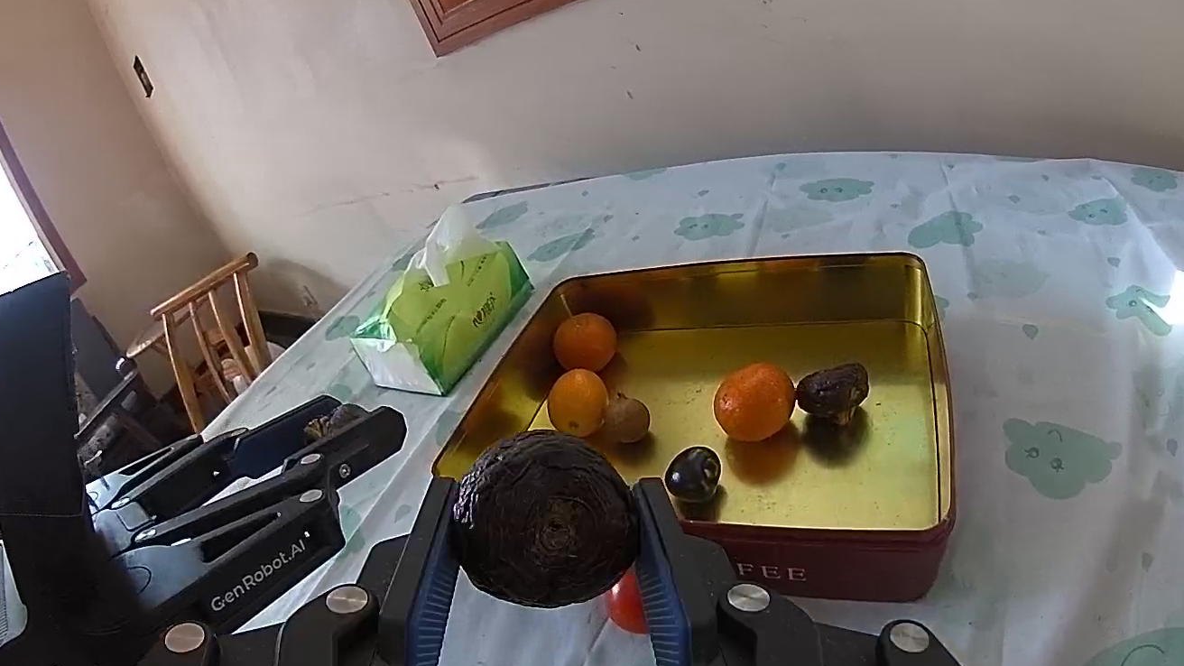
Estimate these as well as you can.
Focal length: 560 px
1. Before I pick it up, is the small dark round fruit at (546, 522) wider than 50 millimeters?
no
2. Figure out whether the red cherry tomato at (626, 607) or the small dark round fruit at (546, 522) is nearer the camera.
the small dark round fruit
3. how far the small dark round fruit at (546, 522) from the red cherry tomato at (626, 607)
approximately 123 millimeters
